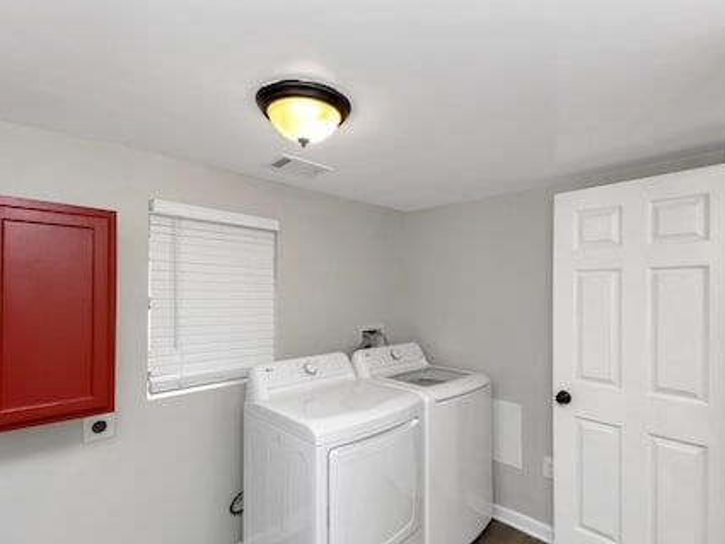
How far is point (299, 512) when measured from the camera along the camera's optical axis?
5.62ft

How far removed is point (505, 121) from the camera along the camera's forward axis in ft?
5.36

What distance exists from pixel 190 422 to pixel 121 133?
1.41 meters

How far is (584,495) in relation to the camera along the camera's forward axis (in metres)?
2.08

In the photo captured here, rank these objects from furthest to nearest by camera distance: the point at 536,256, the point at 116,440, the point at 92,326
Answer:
the point at 536,256
the point at 116,440
the point at 92,326

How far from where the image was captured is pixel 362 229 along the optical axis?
9.91 ft

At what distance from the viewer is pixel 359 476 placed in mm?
1733

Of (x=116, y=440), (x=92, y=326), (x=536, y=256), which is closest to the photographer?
(x=92, y=326)

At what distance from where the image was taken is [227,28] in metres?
1.09

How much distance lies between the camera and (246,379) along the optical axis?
2.32m

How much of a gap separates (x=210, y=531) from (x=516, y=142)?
2.50 metres

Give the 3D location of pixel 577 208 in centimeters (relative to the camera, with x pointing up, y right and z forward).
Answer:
(34, 118, 217)

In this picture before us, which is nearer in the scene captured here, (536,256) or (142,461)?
(142,461)

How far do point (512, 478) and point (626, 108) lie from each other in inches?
87.7

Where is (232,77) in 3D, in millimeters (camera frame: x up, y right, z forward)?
(624, -411, 1338)

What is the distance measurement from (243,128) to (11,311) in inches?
41.8

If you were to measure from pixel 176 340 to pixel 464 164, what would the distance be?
1.76m

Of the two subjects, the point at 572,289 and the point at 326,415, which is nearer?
the point at 326,415

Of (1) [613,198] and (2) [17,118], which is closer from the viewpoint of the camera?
(2) [17,118]

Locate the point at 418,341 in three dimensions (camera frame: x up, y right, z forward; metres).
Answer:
(-0.55, 0.45, 3.15)

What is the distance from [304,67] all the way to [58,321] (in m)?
1.26

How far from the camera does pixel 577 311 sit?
2.15 meters

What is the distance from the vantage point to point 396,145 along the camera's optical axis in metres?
1.90
